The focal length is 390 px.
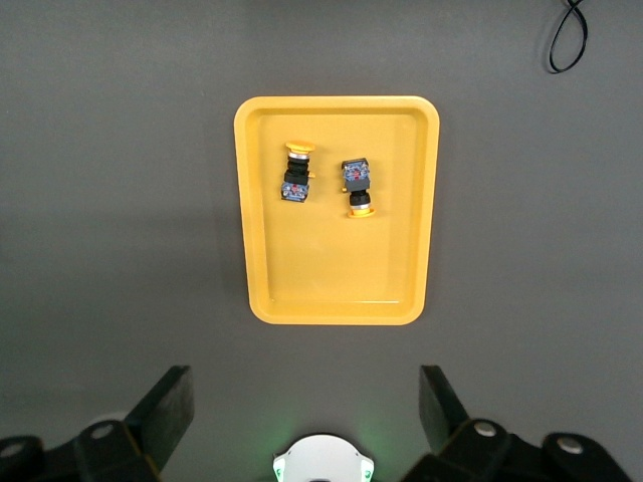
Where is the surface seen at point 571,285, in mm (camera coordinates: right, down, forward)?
(384, 67, 600)

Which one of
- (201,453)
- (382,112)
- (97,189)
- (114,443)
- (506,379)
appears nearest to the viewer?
(114,443)

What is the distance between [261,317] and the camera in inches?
24.06

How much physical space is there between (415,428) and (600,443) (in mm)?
339

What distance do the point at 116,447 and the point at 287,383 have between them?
24.32 inches

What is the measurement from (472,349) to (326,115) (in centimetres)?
44.5

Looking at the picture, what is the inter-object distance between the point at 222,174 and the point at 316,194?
0.139 meters

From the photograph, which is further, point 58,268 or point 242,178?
point 58,268

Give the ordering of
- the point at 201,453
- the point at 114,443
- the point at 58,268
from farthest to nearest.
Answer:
the point at 201,453 → the point at 58,268 → the point at 114,443

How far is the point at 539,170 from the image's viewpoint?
1.776ft

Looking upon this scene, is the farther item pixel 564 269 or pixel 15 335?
pixel 15 335

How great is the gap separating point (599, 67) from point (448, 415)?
0.566 m

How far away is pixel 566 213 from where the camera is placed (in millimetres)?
561

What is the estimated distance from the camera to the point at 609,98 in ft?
1.660

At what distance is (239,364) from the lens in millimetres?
674

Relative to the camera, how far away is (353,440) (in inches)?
28.52

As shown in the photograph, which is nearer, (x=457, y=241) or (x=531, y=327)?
(x=457, y=241)

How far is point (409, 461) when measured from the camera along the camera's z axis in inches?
29.08

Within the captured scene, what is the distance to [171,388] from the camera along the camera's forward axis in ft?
0.431

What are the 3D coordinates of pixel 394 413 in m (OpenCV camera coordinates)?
(0.126, 0.309, 0.699)

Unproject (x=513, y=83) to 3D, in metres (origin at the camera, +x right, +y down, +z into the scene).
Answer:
(0.248, -0.208, 0.504)

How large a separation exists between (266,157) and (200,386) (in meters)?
0.429

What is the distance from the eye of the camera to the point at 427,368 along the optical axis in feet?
0.482
